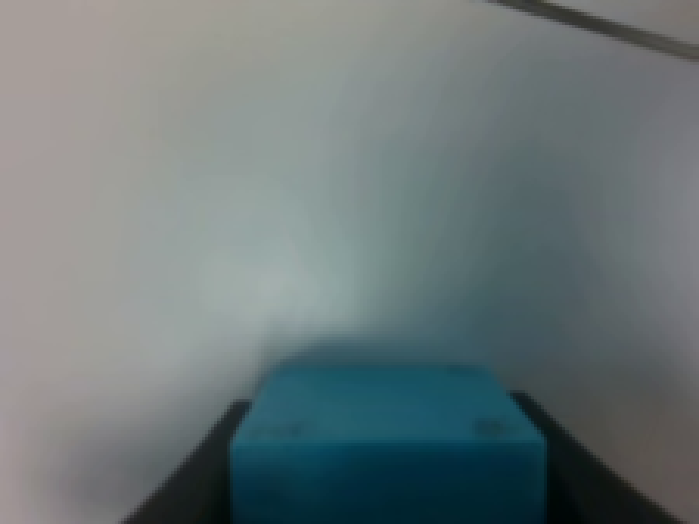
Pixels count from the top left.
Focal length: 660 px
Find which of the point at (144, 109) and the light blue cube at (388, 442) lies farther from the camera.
point at (144, 109)
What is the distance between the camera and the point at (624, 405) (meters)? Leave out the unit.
0.108
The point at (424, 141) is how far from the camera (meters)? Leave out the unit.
0.125
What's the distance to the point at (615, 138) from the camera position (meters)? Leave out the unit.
0.122
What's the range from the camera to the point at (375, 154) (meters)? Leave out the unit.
0.126
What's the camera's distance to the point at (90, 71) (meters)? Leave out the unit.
0.129
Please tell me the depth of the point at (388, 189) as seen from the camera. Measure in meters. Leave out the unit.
0.126
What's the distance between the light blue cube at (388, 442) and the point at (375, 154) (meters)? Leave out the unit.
0.054
